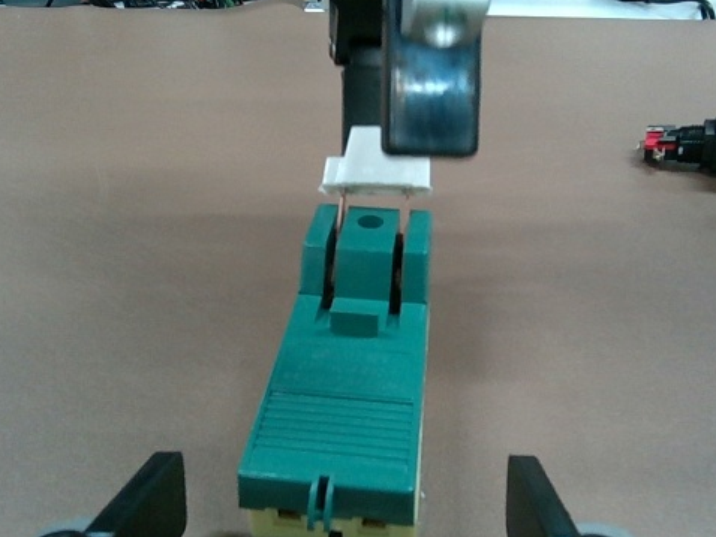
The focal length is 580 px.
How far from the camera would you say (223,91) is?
44.8cm

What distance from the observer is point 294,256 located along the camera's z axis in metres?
0.266

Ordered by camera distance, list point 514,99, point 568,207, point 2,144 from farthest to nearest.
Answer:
point 514,99 → point 2,144 → point 568,207

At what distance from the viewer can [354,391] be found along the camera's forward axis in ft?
0.519

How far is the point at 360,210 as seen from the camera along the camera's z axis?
0.204 metres

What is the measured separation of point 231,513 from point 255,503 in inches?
0.91

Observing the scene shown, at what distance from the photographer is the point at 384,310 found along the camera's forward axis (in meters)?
0.182

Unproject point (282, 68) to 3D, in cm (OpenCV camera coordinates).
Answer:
(-6.4, -17.1, 49.8)

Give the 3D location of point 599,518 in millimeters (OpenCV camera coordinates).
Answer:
(67, 70, 157)

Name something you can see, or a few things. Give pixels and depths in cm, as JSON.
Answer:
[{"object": "load switch", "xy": [342, 413], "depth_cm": 15.2}]

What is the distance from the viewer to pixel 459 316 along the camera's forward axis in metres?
0.230

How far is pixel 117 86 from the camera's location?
1.515 ft

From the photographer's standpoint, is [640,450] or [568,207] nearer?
[640,450]

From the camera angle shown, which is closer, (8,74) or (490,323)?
(490,323)

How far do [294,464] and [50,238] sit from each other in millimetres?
200

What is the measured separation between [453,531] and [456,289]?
0.360 feet

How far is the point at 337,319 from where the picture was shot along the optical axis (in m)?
0.176
